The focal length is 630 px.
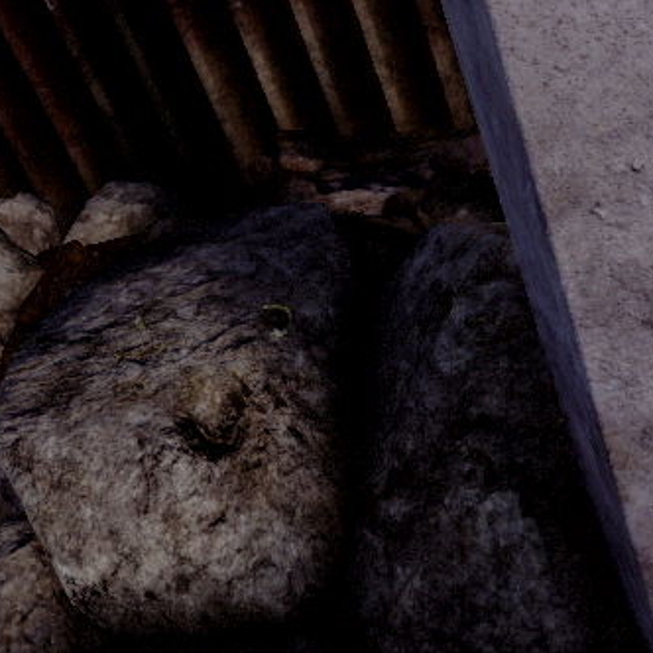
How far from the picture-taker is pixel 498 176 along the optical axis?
152 cm

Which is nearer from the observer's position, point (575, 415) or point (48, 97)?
point (575, 415)

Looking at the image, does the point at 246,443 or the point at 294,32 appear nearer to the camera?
the point at 246,443

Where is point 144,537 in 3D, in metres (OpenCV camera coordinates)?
(-0.68, 0.76, 2.46)

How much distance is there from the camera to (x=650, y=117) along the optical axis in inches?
39.0

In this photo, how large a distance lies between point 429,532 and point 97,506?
1245 millimetres

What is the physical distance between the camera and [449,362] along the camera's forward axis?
265 cm

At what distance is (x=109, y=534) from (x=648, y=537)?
184cm

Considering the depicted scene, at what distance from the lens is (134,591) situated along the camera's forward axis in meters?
2.59

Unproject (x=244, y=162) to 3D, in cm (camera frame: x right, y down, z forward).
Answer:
(-78, -158, 577)

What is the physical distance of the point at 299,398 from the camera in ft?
9.74

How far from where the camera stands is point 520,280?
2.59 m

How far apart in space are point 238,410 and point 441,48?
393 cm

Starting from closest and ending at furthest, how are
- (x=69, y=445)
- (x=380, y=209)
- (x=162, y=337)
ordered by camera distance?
(x=69, y=445) < (x=162, y=337) < (x=380, y=209)

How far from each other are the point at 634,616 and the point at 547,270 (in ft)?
4.34

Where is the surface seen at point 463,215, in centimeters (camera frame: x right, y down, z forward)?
(93, -79, 429)

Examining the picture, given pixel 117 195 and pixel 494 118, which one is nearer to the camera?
pixel 494 118

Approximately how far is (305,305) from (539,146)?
2.29 metres

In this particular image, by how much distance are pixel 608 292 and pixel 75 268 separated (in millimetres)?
4113

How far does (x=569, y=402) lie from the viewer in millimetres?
1741

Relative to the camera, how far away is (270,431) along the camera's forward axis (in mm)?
2785

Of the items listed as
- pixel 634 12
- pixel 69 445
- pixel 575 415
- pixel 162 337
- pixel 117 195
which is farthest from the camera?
pixel 117 195

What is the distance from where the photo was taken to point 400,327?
3.09 meters
